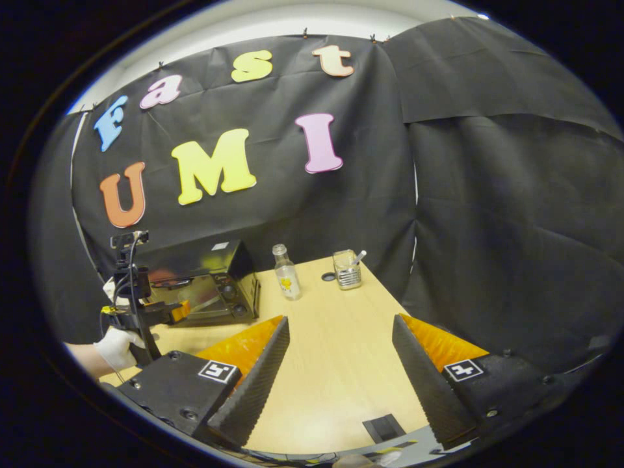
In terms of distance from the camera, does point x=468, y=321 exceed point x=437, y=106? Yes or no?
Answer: Yes
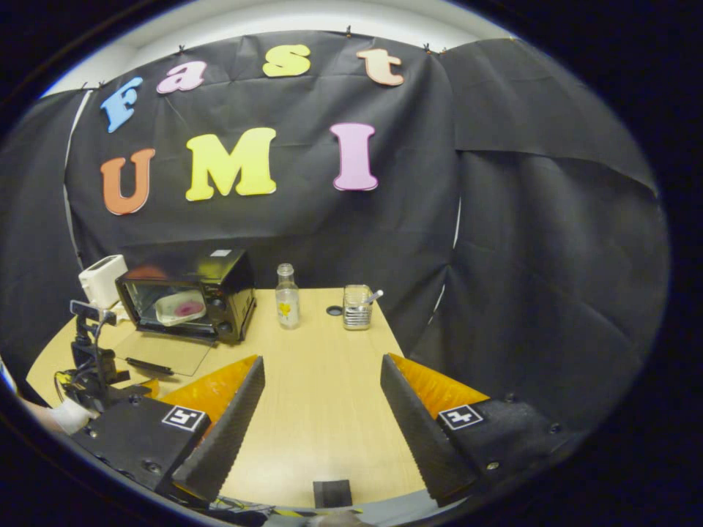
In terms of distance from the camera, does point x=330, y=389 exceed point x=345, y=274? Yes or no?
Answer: No
